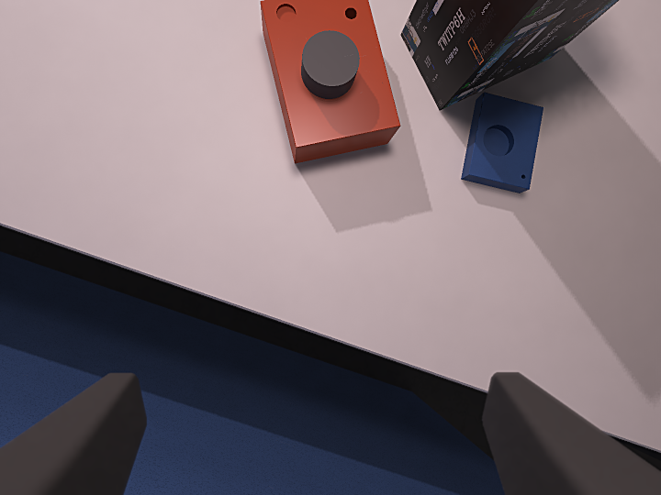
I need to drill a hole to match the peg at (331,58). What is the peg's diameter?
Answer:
0.05 m
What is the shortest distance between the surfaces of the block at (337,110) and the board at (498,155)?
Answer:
0.08 m
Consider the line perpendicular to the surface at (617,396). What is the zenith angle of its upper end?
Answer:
0 deg
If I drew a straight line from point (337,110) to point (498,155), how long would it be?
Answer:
0.17 m
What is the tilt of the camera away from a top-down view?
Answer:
7 deg
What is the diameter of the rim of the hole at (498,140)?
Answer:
0.03 m
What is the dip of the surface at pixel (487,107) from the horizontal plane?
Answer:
0 deg
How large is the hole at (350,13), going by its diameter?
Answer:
0.01 m
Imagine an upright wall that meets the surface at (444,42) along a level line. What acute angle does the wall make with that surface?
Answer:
0 deg
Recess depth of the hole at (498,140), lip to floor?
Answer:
0.01 m
